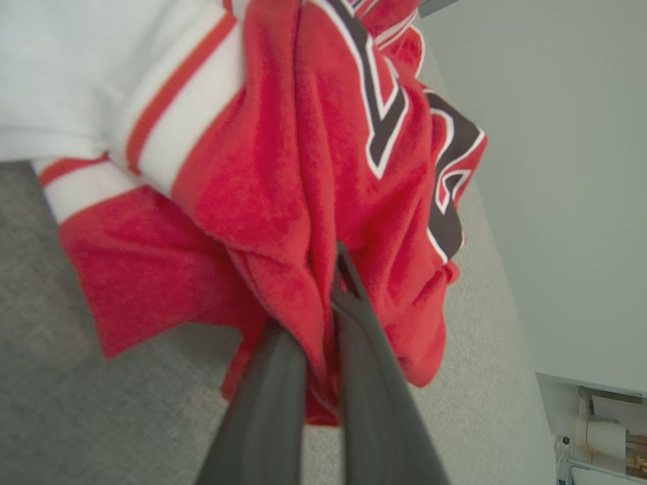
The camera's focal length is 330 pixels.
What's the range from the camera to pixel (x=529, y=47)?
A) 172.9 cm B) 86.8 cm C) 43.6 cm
C
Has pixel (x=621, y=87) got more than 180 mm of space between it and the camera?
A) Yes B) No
A
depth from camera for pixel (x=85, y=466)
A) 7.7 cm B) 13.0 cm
A
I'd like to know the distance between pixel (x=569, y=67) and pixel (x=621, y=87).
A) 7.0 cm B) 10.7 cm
A
